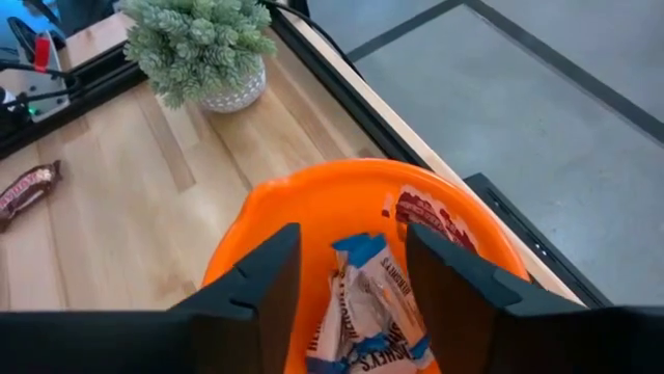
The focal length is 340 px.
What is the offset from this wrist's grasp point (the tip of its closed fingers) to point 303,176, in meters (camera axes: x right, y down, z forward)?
(-0.026, -0.023, 0.094)

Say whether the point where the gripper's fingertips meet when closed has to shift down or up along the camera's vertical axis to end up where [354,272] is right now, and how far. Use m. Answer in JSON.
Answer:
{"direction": "down", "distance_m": 0.048}

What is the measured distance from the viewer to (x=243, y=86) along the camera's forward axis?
36.0 centimetres

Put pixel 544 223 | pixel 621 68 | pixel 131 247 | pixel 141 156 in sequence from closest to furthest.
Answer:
1. pixel 131 247
2. pixel 141 156
3. pixel 544 223
4. pixel 621 68

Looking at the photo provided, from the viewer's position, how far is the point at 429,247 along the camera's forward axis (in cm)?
8.6

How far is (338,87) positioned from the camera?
1.269ft

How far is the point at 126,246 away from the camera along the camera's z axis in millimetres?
354

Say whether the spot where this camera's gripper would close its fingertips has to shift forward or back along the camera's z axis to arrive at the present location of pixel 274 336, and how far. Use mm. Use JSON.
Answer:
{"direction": "back", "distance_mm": 36}

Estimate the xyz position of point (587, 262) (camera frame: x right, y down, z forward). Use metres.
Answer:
(0.791, 0.240, 1.025)

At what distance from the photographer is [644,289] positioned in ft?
3.177

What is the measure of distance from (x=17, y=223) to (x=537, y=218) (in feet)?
4.183

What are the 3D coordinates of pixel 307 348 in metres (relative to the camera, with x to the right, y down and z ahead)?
(-0.017, 0.126, 0.259)

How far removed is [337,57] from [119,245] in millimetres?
331

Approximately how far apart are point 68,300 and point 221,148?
21.7cm

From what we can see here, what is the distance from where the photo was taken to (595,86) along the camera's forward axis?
130.4cm

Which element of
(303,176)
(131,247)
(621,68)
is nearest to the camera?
(303,176)

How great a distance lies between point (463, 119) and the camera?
1.329m

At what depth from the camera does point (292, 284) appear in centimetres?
9.0

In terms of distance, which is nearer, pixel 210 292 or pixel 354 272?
pixel 210 292

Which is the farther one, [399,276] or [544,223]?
[544,223]

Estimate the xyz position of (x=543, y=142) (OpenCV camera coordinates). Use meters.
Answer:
(0.783, -0.151, 1.231)

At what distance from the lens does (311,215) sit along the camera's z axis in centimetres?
23.1

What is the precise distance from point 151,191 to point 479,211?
0.346 m

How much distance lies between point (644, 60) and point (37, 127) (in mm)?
1896

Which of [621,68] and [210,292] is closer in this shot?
[210,292]

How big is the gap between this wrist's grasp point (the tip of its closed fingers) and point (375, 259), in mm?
149

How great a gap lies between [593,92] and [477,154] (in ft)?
1.748
